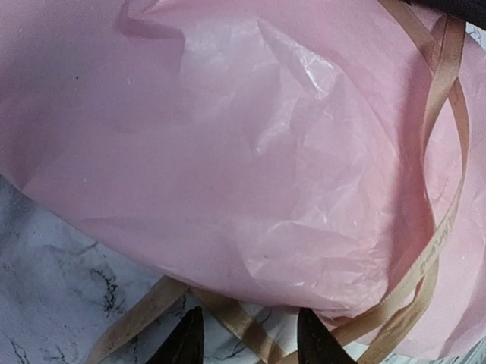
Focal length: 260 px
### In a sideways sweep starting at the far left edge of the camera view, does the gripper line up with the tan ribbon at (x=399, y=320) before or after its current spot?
After

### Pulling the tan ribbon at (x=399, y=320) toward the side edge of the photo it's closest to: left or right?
Right

